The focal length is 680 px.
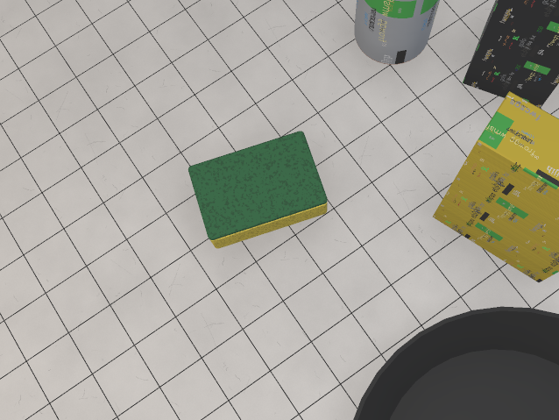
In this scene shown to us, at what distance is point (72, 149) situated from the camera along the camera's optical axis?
23.15 inches

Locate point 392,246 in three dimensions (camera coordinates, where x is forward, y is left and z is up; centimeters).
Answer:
(54.7, -9.1, -3.0)

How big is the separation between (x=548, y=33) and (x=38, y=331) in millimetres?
448

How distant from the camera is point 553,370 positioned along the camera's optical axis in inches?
20.07

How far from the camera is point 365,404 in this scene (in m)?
0.47

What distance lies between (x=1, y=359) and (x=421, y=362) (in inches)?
12.96

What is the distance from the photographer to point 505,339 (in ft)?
1.66

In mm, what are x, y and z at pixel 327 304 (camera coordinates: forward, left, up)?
(538, -38, -75)

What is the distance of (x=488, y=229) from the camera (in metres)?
0.50

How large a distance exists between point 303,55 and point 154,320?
10.30 inches

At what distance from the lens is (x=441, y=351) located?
505 millimetres

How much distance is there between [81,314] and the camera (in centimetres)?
54.8

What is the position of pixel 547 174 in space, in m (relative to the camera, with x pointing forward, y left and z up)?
(0.382, -0.152, 0.020)

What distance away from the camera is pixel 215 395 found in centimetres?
52.4

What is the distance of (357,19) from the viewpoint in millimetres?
566

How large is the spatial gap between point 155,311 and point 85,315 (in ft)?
0.19
